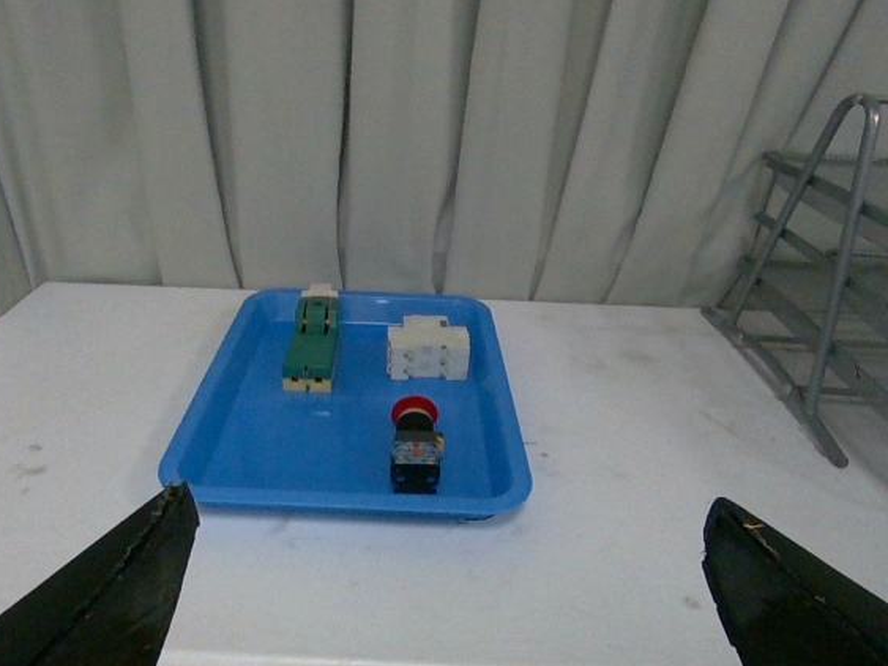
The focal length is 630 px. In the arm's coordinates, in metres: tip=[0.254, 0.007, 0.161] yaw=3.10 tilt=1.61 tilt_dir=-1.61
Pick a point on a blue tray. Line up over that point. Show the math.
Blue tray: at (254, 445)
Going straight down, the gripper lands: below the picture
Offset right in the picture ≈ -0.105 m
Offset up in the picture ≈ 0.341 m
Picture right, in the arm's axes = (cos(yaw), sin(yaw)) = (cos(3.10), sin(3.10)) = (-0.999, 0.042)
Picture up, in the arm's axes = (-sin(yaw), cos(yaw)) = (-0.042, -0.999)
Move = offset right · picture right + offset up · picture up = -0.105 · (-0.999, 0.042) + 0.341 · (-0.042, -0.999) = (0.091, -0.345) m
New position = tip + move = (0.254, 0.007) + (0.091, -0.345) = (0.345, -0.338) m
Length of the move = √(0.091² + (-0.345)²) = 0.357 m
Lined up already (within 0.02 m)? 0.357 ≥ 0.02, so no
